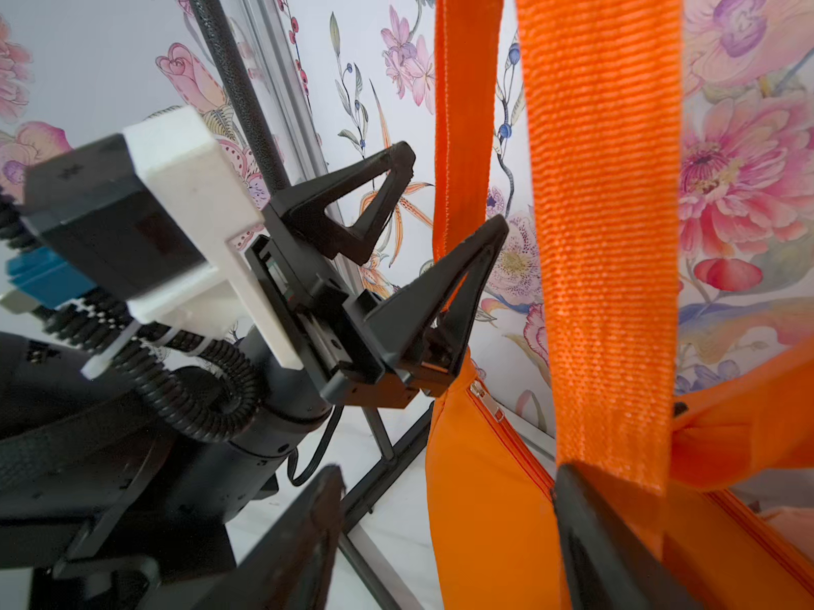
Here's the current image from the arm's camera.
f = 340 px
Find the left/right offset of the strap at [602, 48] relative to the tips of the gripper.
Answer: Probably 2.6 centimetres to the right.
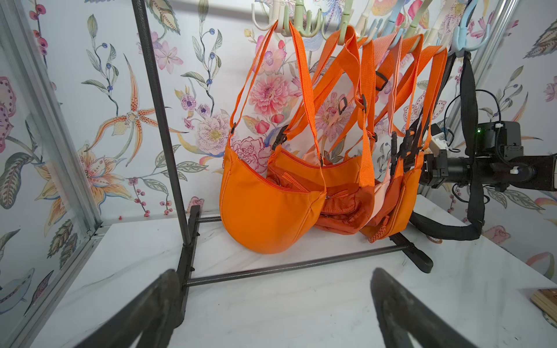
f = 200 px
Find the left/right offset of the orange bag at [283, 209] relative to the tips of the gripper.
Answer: Probably 1.5 centimetres to the right.
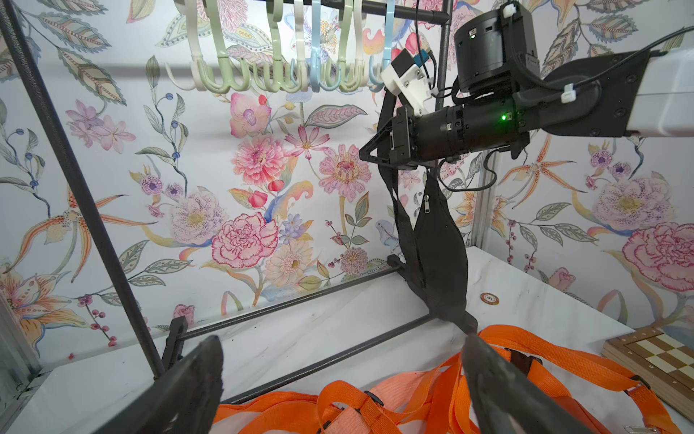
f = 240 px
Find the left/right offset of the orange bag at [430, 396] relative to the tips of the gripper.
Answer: Probably 13.0 centimetres to the right.
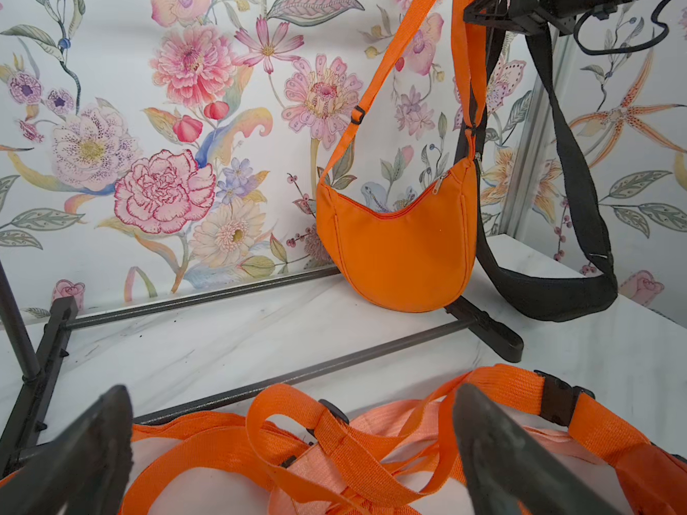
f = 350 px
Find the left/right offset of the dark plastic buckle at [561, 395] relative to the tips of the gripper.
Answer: Probably 26.8 centimetres to the right.
